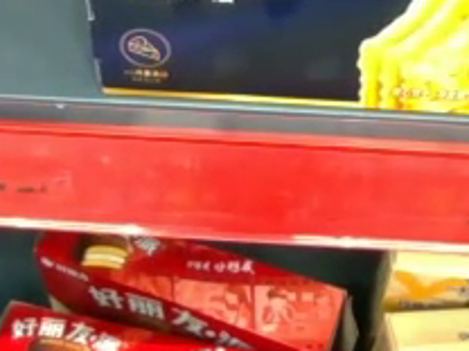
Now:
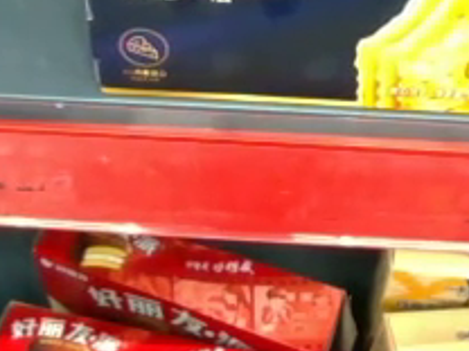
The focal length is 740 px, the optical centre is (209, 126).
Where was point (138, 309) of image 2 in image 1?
[139, 309]
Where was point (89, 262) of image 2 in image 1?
[90, 261]
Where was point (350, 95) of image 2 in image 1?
[353, 96]
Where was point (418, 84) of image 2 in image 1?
[421, 85]
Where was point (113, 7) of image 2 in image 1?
[114, 8]
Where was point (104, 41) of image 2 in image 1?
[106, 41]
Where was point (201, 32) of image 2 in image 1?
[203, 33]
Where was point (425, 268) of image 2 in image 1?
[426, 269]
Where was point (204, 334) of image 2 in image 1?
[205, 334]
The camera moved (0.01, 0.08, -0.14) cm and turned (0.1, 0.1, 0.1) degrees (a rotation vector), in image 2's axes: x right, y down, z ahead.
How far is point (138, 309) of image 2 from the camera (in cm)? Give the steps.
In image 1: (139, 309)
Lens distortion: small
Without the rotation = (139, 309) rotated by (-0.1, -0.1, -0.1) degrees = (138, 311)
Disparity in y = 311 - 309 = 2 px, too small to triangulate
Depth by eye ≈ 54.6 cm
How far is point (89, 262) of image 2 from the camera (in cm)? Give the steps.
In image 1: (90, 261)
Lens distortion: small
Without the rotation = (90, 261) rotated by (-0.1, -0.1, -0.1) degrees = (89, 263)
Disparity in y = 263 - 262 = 1 px, too small to triangulate
Depth by eye ≈ 54.4 cm
